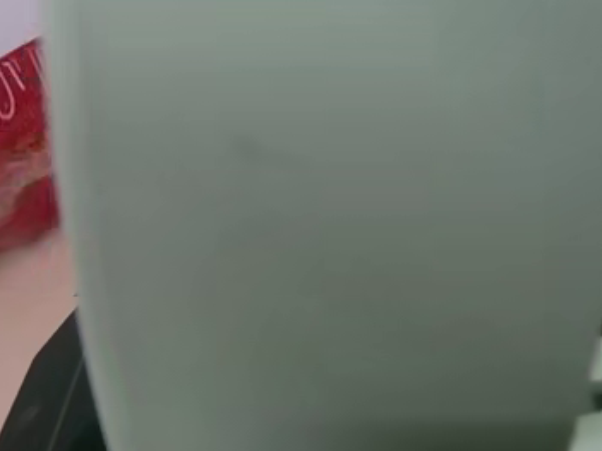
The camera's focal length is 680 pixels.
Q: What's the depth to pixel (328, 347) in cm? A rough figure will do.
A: About 6 cm from the camera.
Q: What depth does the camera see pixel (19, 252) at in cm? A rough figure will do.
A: I'd say 40 cm.
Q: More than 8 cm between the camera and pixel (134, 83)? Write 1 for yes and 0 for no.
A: 0
